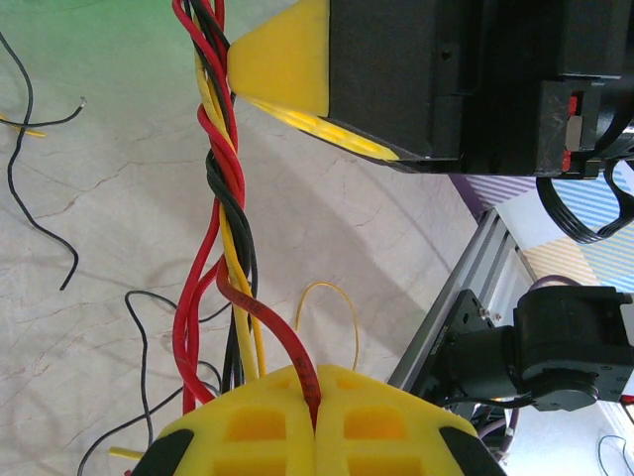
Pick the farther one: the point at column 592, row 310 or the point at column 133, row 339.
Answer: Between the point at column 592, row 310 and the point at column 133, row 339, the greater distance from the camera belongs to the point at column 592, row 310.
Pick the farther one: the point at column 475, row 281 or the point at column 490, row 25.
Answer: Between the point at column 475, row 281 and the point at column 490, row 25, the greater distance from the camera belongs to the point at column 475, row 281.
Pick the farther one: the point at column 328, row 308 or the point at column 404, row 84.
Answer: Between the point at column 328, row 308 and the point at column 404, row 84, the greater distance from the camera belongs to the point at column 328, row 308.
